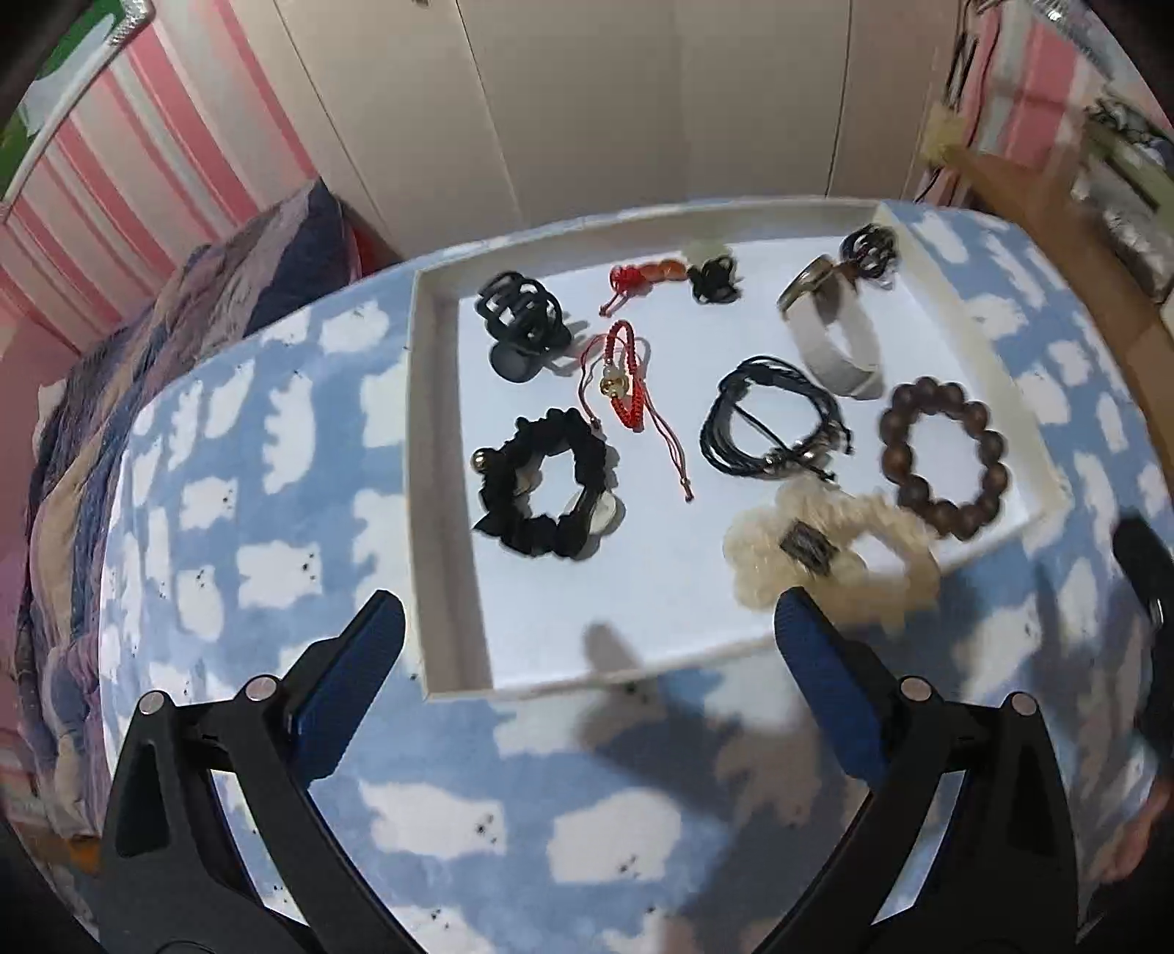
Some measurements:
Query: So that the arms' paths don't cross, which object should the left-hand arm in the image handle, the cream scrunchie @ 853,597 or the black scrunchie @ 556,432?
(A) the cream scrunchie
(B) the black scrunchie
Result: B
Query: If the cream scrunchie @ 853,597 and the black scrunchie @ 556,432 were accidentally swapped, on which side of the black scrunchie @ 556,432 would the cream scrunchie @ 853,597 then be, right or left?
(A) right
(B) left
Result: B
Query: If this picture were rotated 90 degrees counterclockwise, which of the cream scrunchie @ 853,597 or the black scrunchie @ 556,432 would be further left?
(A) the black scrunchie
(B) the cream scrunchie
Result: A
